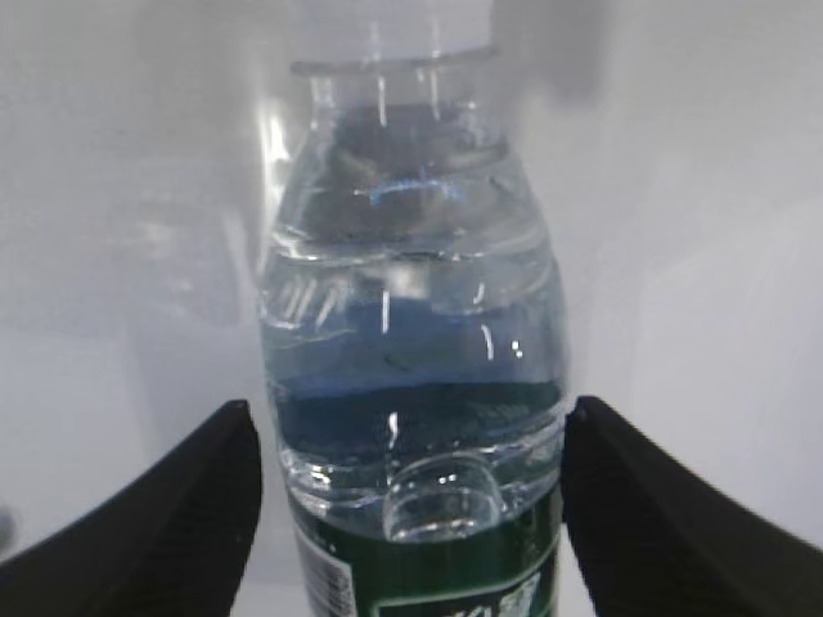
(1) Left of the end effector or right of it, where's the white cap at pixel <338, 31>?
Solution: left
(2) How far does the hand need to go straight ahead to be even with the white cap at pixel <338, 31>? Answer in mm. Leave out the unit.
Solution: 35
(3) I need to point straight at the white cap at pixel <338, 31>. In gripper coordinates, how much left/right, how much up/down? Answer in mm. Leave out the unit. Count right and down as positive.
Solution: -13, -67
